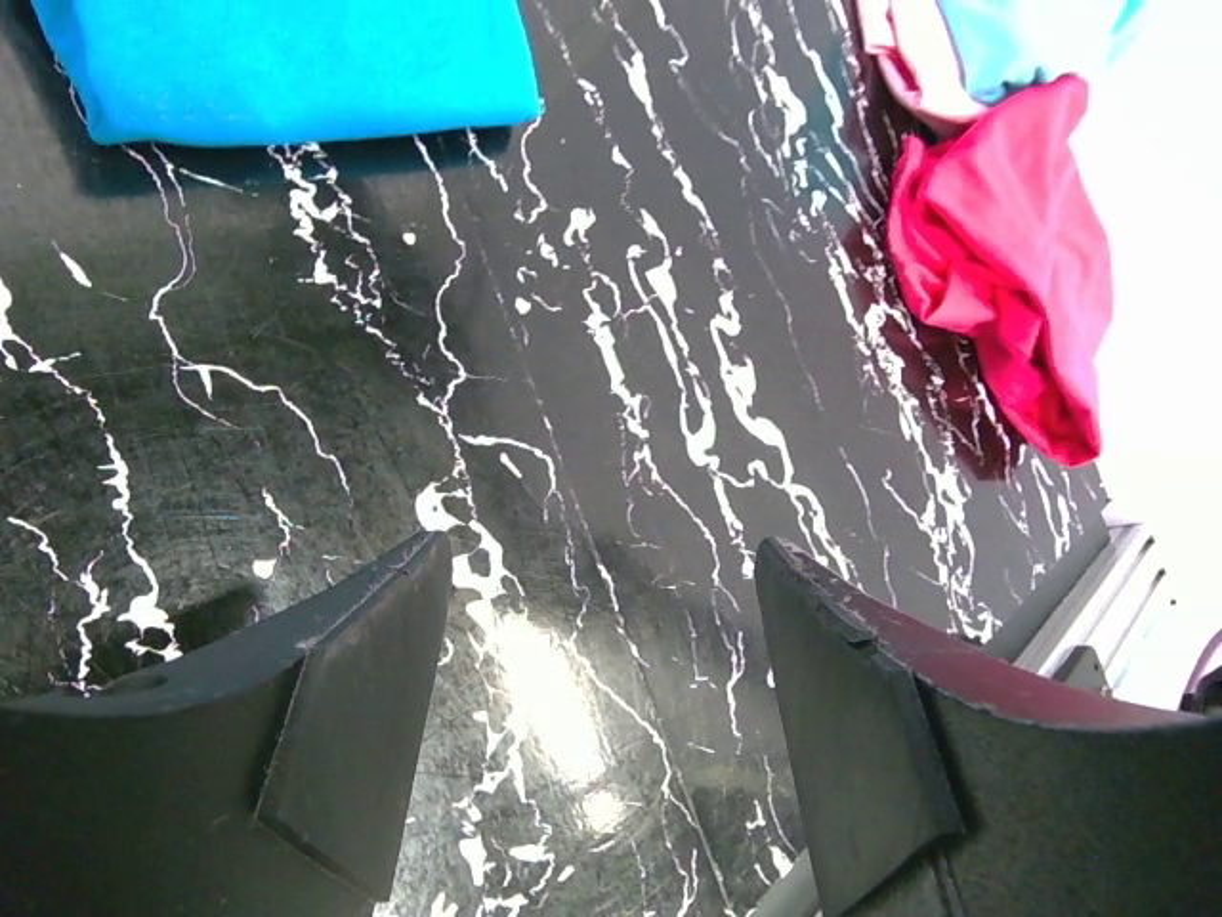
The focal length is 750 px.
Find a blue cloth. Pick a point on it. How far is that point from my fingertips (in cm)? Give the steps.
Where the fingertips would meet: pixel (604, 562), depth ~ 14.9 cm
Blue cloth: pixel (176, 71), depth ~ 19.4 cm
Forward = object depth - fingertip depth = 19.4 - 14.9 = 4.5 cm
Right of the fingertips ~ -11.3 cm
Down from the fingertips ~ -12.3 cm
Total distance = sqrt(forward**2 + right**2 + down**2) = sqrt(4.5**2 + (-11.3)**2 + (-12.3)**2) = 17.3 cm
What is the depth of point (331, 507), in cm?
22.8
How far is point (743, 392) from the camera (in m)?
0.36
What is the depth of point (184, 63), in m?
0.20
